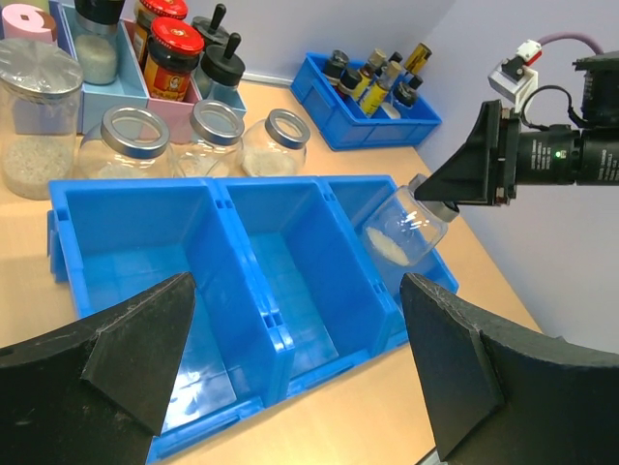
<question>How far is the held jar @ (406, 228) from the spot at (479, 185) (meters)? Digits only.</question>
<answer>0.092</answer>
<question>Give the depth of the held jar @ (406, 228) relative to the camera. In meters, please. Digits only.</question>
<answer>0.440</answer>
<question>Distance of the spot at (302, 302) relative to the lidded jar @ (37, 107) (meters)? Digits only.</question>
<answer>0.357</answer>
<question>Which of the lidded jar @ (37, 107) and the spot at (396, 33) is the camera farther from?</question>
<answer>spot at (396, 33)</answer>
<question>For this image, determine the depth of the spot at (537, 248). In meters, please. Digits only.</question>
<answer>0.800</answer>
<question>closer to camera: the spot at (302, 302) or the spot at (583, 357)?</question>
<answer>spot at (583, 357)</answer>
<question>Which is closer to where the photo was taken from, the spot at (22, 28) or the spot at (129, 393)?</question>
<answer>spot at (129, 393)</answer>
